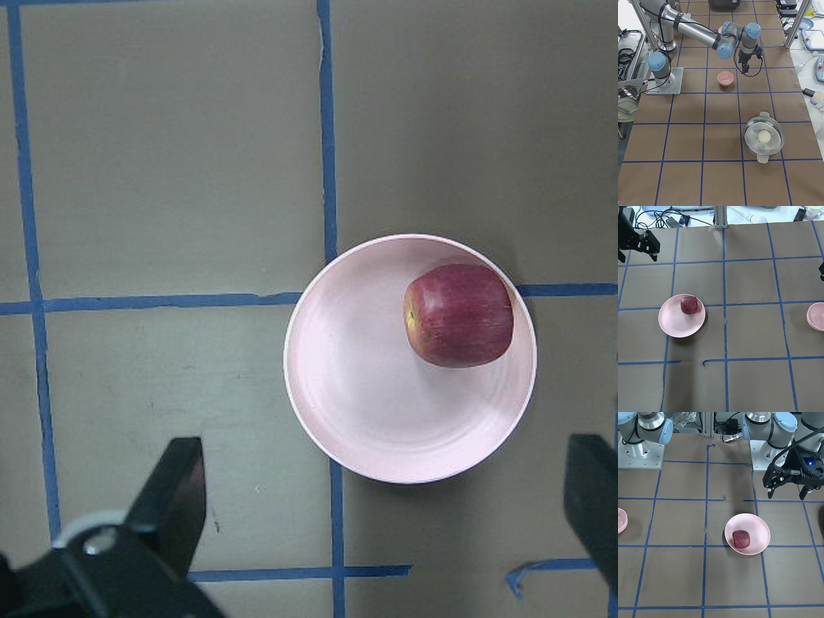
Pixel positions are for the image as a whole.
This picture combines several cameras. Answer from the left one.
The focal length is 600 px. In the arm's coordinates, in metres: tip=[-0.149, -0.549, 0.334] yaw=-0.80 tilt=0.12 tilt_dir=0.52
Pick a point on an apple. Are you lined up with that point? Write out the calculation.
Apple: at (458, 316)
Going straight down, the gripper lands at: (351, 318)
Error right in the picture ≈ 0.071 m
Error up in the picture ≈ 0.009 m
Picture right, in the arm's axes = (cos(yaw), sin(yaw)) = (cos(-0.80), sin(-0.80)) = (0.697, -0.717)
Picture up, in the arm's axes = (-sin(yaw), cos(yaw)) = (0.717, 0.697)
Move = error right × picture right + error up × picture up = 0.071 × (0.697, -0.717) + 0.009 × (0.717, 0.697) = (0.056, -0.045) m
New position = tip + move = (-0.149, -0.549) + (0.056, -0.045) = (-0.093, -0.594) m
Distance to move = √(0.056² + (-0.045)²) = 0.072 m
Lined up (within 0.02 m)? 0.072 ≥ 0.02, so no
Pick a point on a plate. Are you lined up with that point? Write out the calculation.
Plate: at (344, 399)
Going straight down, the gripper lands at: (351, 318)
Error right in the picture ≈ -0.006 m
Error up in the picture ≈ -0.067 m
Picture right, in the arm's axes = (cos(yaw), sin(yaw)) = (cos(-0.80), sin(-0.80)) = (0.697, -0.717)
Picture up, in the arm's axes = (-sin(yaw), cos(yaw)) = (0.717, 0.697)
Move = error right × picture right + error up × picture up = -0.006 × (0.697, -0.717) + (-0.067) × (0.717, 0.697) = (-0.052, -0.042) m
New position = tip + move = (-0.149, -0.549) + (-0.052, -0.042) = (-0.201, -0.591) m
Distance to move = √((-0.052)² + (-0.042)²) = 0.067 m
Lined up (within 0.02 m)? 0.067 ≥ 0.02, so no
